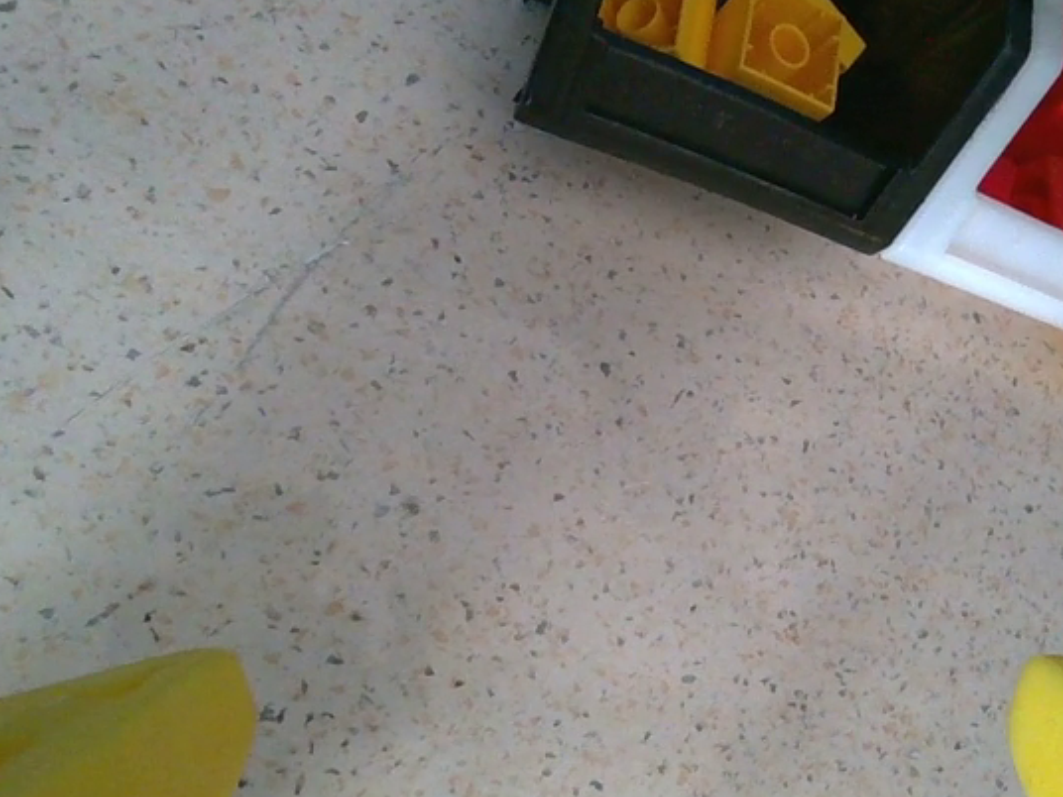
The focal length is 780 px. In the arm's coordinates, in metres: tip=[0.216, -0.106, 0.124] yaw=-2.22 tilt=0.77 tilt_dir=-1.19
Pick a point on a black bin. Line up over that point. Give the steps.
Black bin: at (736, 133)
Where the gripper would land: (429, 614)
Offset right in the image ≈ 0.069 m
Offset up in the image ≈ 0.128 m
Image right, in the arm's axes = (cos(yaw), sin(yaw)) = (cos(-2.22), sin(-2.22)) = (-0.605, -0.797)
Image up, in the arm's axes = (-sin(yaw), cos(yaw)) = (0.797, -0.605)
Move = offset right · image right + offset up · image up = 0.069 · (-0.605, -0.797) + 0.128 · (0.797, -0.605) = (0.060, -0.132) m
Target = tip + move = (0.216, -0.106) + (0.060, -0.132) = (0.276, -0.238) m
Distance to move = √(0.060² + (-0.132)²) = 0.145 m
Already lined up (within 0.02 m)? 0.145 ≥ 0.02, so no
